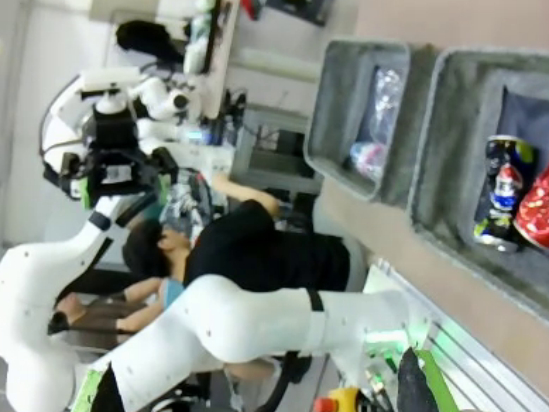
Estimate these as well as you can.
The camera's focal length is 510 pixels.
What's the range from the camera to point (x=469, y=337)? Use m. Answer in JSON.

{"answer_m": 0.760}

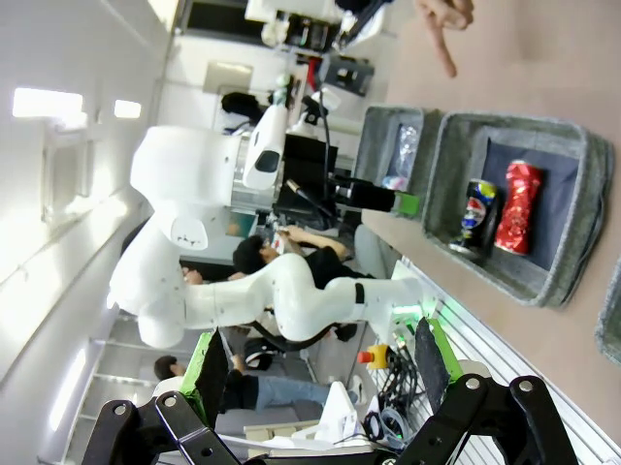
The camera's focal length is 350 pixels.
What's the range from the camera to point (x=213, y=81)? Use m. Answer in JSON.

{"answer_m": 4.876}

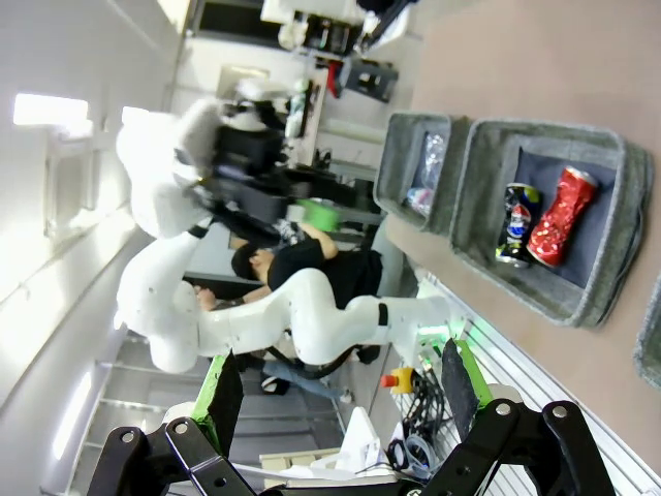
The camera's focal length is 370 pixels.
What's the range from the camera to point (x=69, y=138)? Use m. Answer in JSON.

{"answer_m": 2.119}

